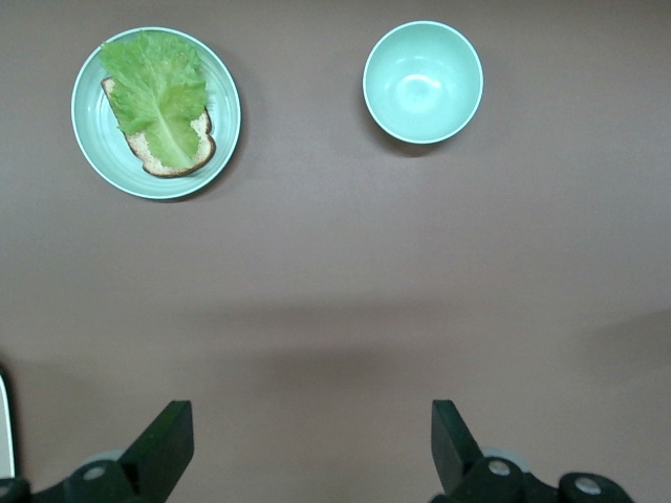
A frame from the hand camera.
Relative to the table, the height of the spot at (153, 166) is 26 mm.
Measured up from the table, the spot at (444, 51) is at 33 mm.
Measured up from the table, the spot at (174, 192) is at 17 mm.
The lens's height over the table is 523 mm.
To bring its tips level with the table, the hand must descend 365 mm.
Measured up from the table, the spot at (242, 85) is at 0 mm.
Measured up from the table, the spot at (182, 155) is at 45 mm.
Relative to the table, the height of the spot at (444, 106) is 17 mm.
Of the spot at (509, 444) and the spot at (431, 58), the spot at (509, 444) is lower.
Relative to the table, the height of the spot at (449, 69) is 24 mm.
